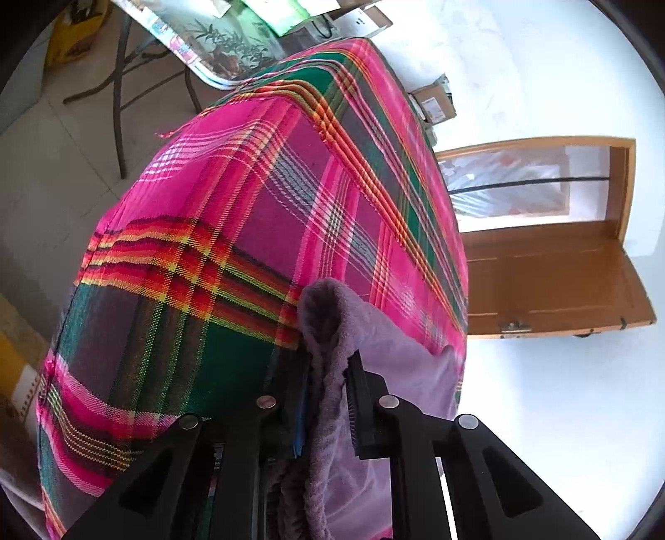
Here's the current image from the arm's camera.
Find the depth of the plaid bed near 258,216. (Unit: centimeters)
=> 10.7 cm, roughly.
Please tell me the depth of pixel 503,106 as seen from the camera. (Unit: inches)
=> Pixel 503,106 sits about 34.3 in away.
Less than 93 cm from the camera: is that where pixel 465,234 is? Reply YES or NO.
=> NO.
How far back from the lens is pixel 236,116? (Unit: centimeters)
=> The camera is 10.9 cm from pixel 236,116.
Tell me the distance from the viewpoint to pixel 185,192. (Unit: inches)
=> Close to 3.3 in.
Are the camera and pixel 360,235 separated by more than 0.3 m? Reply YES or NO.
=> NO.
